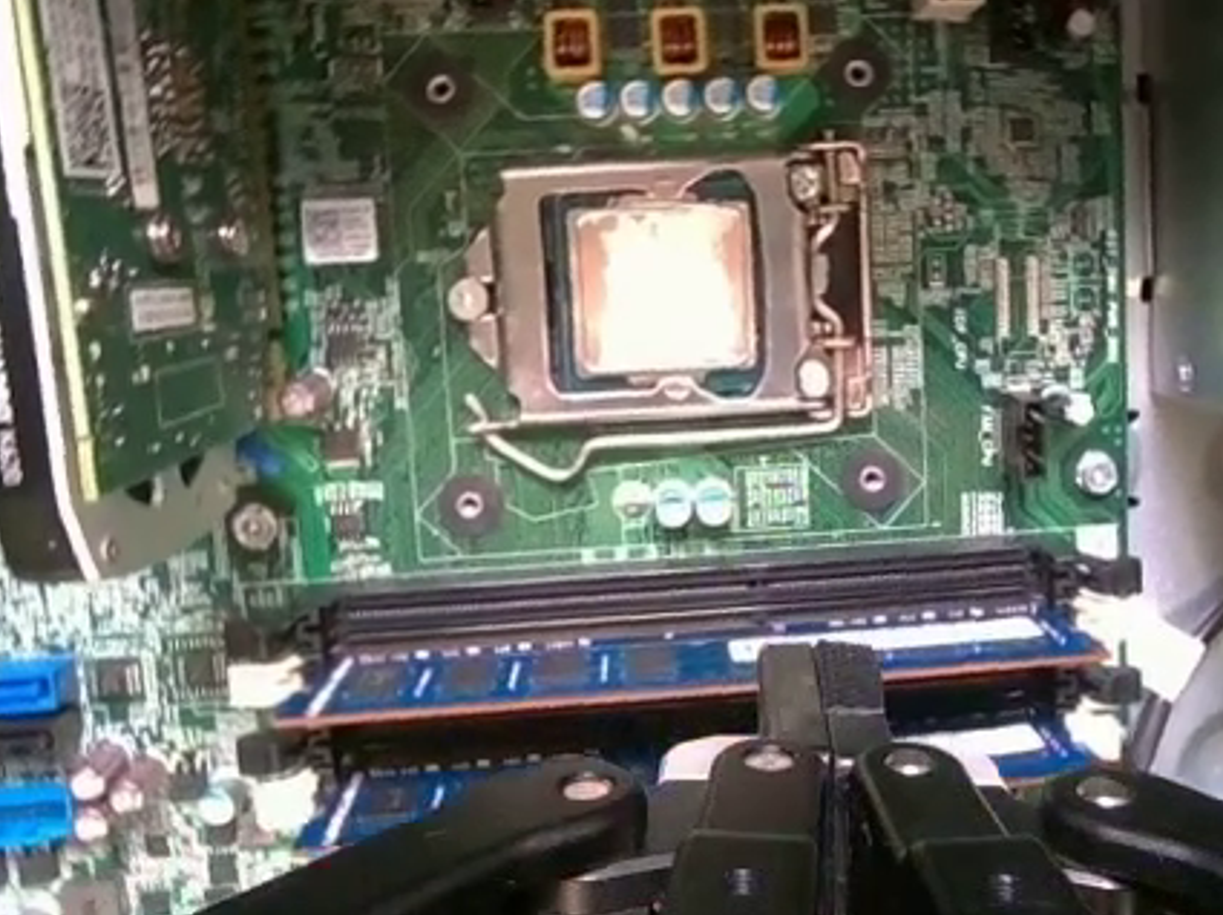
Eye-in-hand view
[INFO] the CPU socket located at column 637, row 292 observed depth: 20.3 centimetres
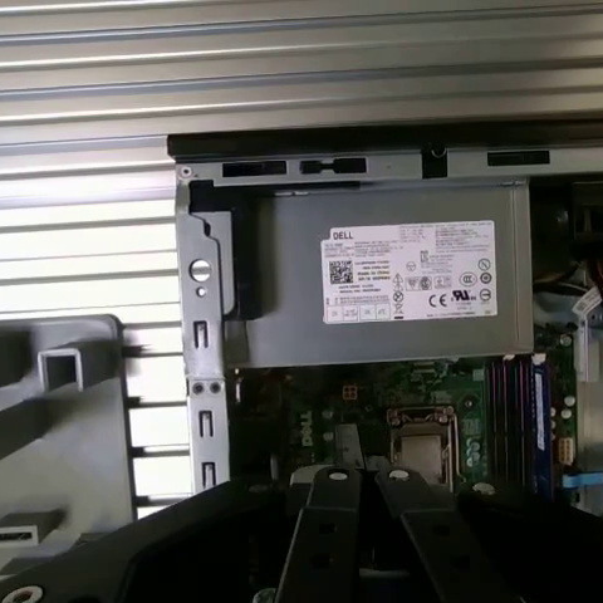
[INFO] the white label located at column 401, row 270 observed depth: 22.2 centimetres
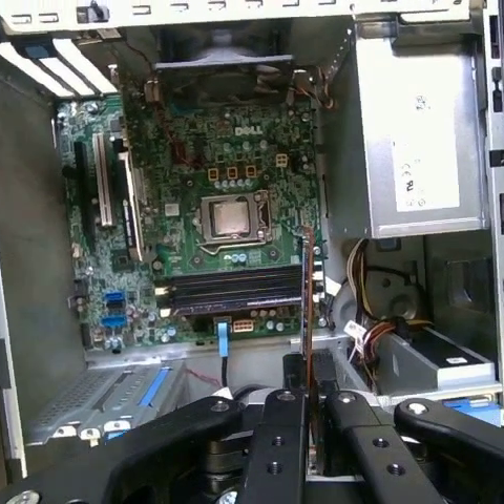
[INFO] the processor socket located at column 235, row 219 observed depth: 40.5 centimetres
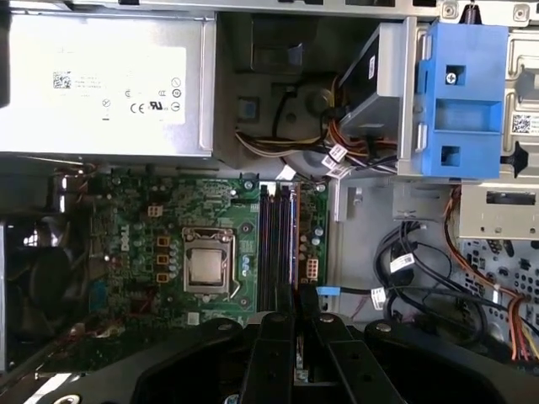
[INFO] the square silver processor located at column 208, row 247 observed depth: 33.2 centimetres
